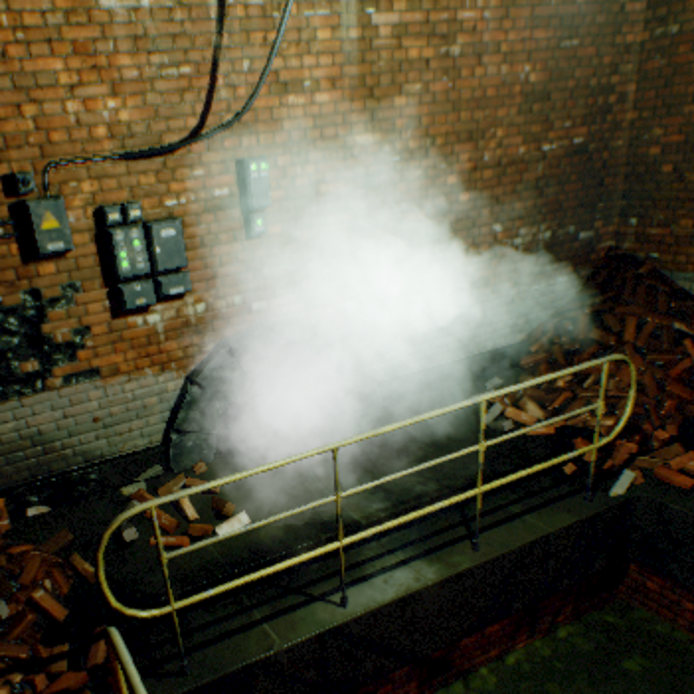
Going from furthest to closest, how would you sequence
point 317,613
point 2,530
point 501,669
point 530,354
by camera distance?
1. point 530,354
2. point 501,669
3. point 2,530
4. point 317,613

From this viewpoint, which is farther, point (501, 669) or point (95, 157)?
point (501, 669)

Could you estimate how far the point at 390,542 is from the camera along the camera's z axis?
17.1ft

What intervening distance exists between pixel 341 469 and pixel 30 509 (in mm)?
2876

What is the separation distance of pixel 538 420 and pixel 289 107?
13.2ft

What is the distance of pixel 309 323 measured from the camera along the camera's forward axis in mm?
6152

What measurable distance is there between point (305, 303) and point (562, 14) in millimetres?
3841

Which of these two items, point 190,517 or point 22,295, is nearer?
point 22,295

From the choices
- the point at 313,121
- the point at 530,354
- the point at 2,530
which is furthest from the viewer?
the point at 530,354

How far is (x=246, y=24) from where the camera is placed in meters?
5.48

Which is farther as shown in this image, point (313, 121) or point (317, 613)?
point (313, 121)

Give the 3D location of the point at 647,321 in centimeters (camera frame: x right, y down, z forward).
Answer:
(318, -19, 759)

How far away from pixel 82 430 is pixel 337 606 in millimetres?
2673

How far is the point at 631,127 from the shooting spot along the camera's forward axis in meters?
8.11

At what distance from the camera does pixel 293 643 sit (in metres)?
4.06

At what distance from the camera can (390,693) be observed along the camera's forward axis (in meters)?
4.83

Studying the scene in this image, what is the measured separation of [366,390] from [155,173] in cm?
293

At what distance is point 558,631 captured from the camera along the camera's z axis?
5820 mm

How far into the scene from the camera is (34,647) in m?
3.84

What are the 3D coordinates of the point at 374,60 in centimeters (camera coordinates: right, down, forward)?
(18, -245, 620)

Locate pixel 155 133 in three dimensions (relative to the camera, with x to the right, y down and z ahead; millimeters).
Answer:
(-1546, -1654, 5196)

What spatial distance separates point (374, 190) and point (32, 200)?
10.4ft

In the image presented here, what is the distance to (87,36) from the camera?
4.81 meters
